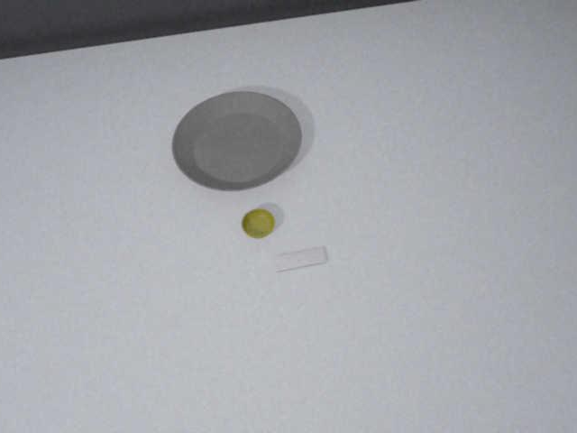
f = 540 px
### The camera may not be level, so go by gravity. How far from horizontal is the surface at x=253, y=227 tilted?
0°.

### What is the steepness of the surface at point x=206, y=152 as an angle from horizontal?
0°.

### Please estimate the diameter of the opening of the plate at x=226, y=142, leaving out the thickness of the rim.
8.2in.

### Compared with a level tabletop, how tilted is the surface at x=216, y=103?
37°.

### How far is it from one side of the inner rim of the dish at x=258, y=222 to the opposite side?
1.8in.

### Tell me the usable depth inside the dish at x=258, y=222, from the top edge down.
0.5in.

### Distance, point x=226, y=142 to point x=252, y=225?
6.8in.

